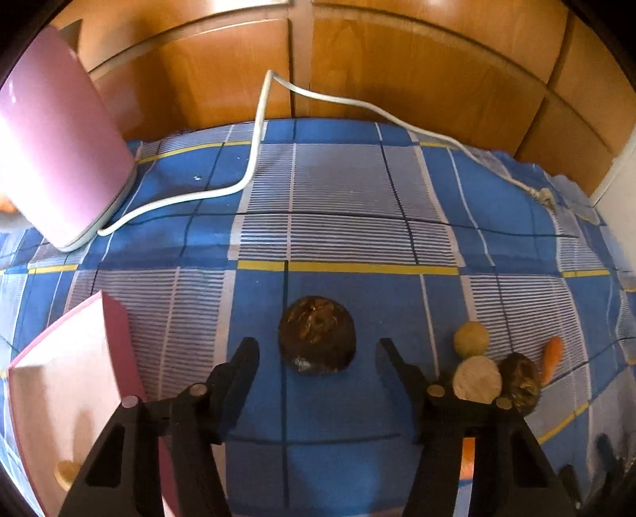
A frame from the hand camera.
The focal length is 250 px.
Question: A curtain drawn across the picture starting from the right side would cover which first, the yellowish fruit at (x=471, y=340) or the round dark brown fruit at (x=317, y=333)?
Answer: the yellowish fruit

Question: After a left-right mirror of this image, would the yellowish fruit at (x=471, y=340) sit in the right or left half?
Answer: left

